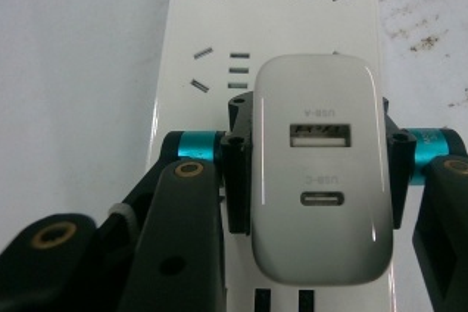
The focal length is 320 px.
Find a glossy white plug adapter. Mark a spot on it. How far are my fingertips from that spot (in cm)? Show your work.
Where the fingertips would meet: pixel (304, 153), depth ≈ 11.2 cm
Glossy white plug adapter: pixel (321, 212), depth ≈ 7.5 cm
Ahead = object depth − fingertip depth = 7.5 − 11.2 = -3.7 cm
Right of the fingertips ≈ 0.1 cm
Down from the fingertips ≈ 1.2 cm
Straight-line distance = √(ahead² + right² + down²) = √((-3.7)² + 0.1² + 1.2²) = 3.9 cm
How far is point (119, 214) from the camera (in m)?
0.069
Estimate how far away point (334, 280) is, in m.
0.073
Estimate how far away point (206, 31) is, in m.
0.126
